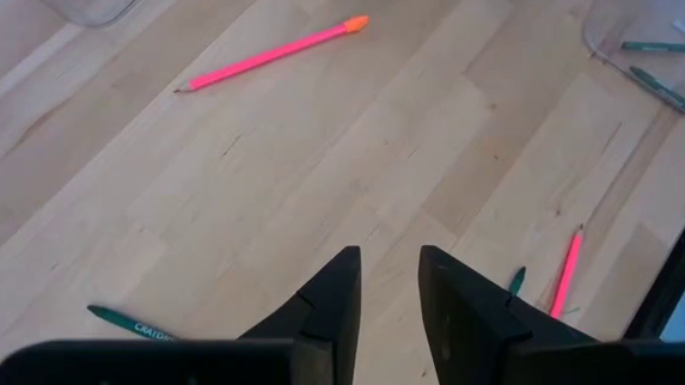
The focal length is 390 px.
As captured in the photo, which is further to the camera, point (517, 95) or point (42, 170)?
point (517, 95)

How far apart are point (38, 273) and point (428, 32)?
396 mm

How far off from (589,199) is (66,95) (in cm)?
48.8

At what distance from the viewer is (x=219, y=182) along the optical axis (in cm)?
33.2

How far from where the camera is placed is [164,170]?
12.88 inches

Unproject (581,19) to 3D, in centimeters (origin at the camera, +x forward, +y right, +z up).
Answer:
(41.2, 25.8, 18.7)

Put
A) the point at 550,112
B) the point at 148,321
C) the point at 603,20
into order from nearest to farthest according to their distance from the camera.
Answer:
the point at 148,321
the point at 550,112
the point at 603,20

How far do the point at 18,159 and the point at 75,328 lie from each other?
0.141 meters

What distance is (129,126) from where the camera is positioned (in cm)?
32.9

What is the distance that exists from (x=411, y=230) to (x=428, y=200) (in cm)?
3.2

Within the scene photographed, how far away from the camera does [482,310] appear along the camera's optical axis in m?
0.068

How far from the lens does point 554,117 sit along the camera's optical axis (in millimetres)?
388

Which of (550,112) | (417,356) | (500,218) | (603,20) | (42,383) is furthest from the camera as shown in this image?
(603,20)

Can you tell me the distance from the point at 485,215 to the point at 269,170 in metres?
0.204

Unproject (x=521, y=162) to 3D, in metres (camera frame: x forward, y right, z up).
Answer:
(0.375, 0.176, 0.030)

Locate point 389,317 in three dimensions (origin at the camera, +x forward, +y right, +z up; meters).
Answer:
(0.333, 0.041, -0.109)

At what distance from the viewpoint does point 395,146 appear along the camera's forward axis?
1.178 ft

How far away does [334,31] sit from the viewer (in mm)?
365

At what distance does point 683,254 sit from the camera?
38.3 centimetres

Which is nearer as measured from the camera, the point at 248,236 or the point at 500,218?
the point at 248,236

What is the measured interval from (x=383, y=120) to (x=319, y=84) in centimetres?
6.7

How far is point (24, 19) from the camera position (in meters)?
0.331

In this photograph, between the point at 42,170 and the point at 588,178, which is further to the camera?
the point at 588,178
